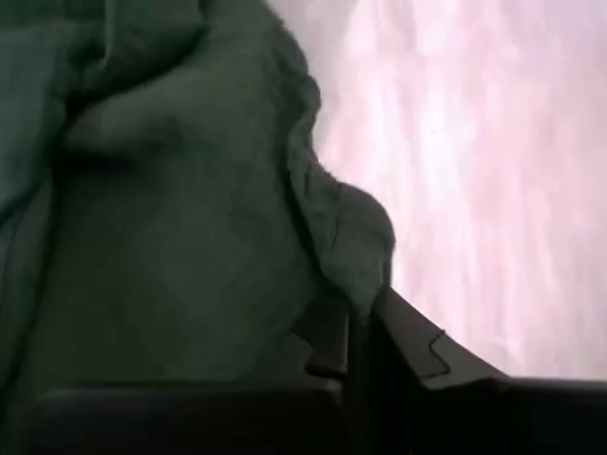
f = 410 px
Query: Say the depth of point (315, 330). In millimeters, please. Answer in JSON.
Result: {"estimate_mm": 75}
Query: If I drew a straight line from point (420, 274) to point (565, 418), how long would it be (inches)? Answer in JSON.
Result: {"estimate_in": 3.8}
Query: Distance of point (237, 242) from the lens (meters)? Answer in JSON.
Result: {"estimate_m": 0.122}
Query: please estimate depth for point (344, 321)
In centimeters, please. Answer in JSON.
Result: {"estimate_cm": 8.0}
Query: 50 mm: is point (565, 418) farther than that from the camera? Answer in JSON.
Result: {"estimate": false}
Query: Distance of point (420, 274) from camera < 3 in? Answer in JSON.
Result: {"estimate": false}
